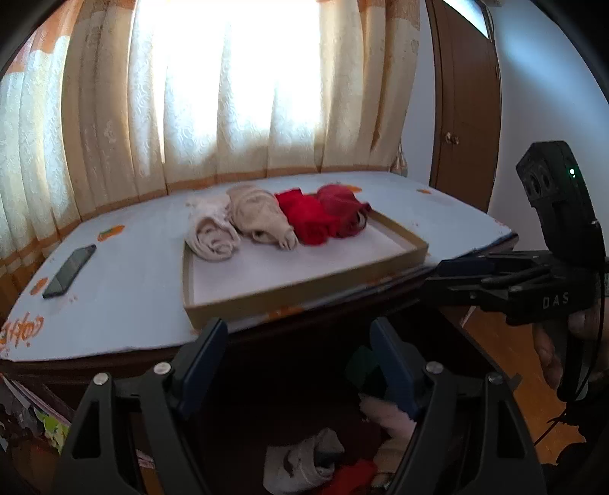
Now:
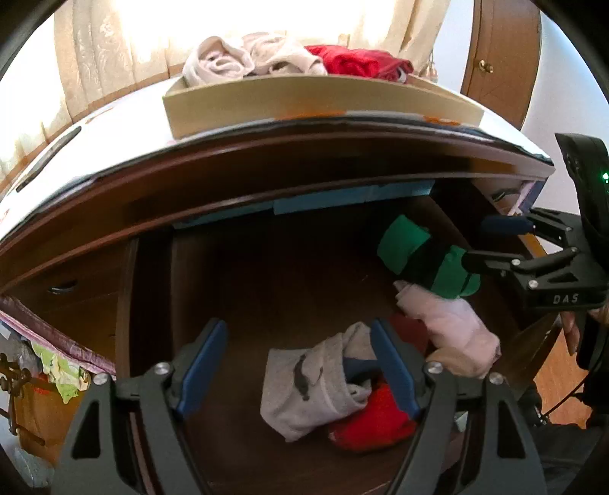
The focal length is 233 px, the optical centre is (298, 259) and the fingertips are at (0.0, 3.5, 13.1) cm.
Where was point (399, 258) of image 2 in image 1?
[360, 377]
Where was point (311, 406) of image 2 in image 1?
[295, 480]
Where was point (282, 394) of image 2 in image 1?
[276, 473]
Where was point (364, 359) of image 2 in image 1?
[329, 451]
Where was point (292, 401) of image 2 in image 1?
[283, 477]
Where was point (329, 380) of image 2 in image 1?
[304, 465]
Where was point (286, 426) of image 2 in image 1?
[279, 492]
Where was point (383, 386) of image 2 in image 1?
[342, 467]
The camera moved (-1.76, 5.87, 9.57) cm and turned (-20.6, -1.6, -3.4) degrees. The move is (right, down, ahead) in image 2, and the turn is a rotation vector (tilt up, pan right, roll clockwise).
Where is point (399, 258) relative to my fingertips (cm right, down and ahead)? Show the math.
Match in image 1: (360, 377)
Lens distortion: large, but it mostly cancels out here
Corrected for the turn = (360, 377) rotated by (20.6, 1.6, 3.4) degrees = (356, 288)
Disparity in x = 356 - 399 = -43 px
Pixels from centre = 356 - 298 = 58 px
Depth = (focal length × move right - pixels from centre × move ahead) / disparity = (233 × (-1.76) - 58 × 9.57) / (-43) = (-410.08 - 555.06) / (-43) = -965.14 / (-43) = 22.4 cm
Right of the camera ≈ 10.5 cm
Down from the camera ≈ -0.1 cm
From the fingertips = (right, down, depth) - fingertips = (10.5, -0.1, 22.4) - (0.0, 3.5, 13.1) = (10.5, -3.6, 9.3) cm
Between the fingers? no
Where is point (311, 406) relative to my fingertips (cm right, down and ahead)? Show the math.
Match in image 1: (295, 480)
Lens distortion: too large to triangulate
Depth by eye ≈ 13.0 cm
Right of the camera ≈ 0.9 cm
Down from the camera ≈ 9.5 cm
From the fingertips = (right, down, depth) - fingertips = (0.9, 9.5, 13.0) - (0.0, 3.5, 13.1) = (0.9, 6.0, -0.1) cm
Between the fingers? no
